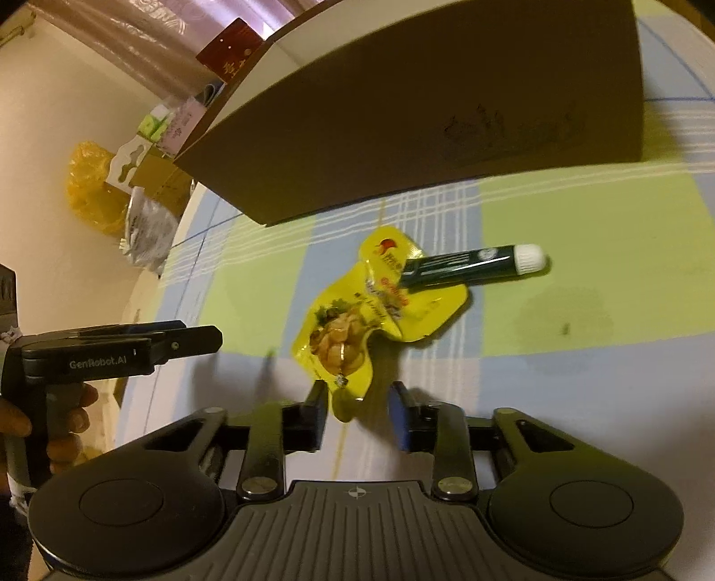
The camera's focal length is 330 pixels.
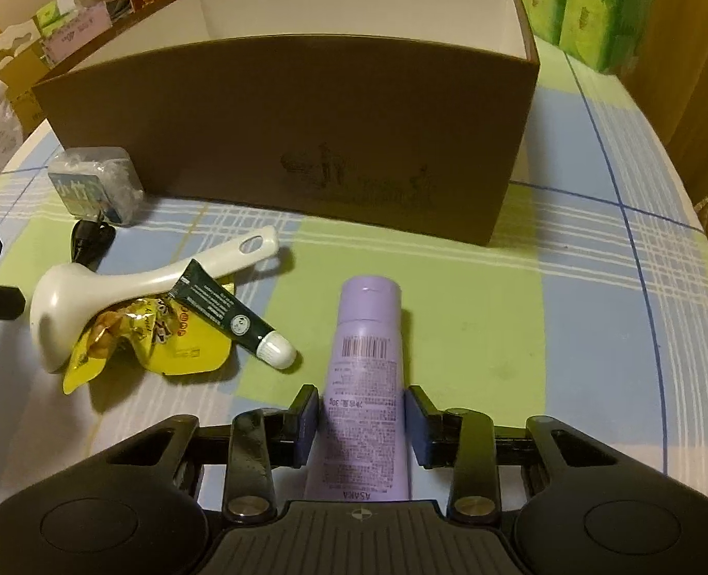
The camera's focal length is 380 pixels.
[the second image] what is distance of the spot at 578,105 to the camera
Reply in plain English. Depth: 316 mm.
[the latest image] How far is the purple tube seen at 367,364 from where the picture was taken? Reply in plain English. Depth: 138 mm.
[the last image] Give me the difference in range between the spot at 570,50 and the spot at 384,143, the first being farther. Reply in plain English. It's 205 mm deeper.
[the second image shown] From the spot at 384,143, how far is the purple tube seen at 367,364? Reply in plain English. The distance is about 108 mm.
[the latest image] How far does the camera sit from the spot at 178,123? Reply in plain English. It's 202 mm away.
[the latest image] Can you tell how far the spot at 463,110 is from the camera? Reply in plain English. It's 151 mm away.
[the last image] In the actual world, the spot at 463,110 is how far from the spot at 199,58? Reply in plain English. Around 132 mm.
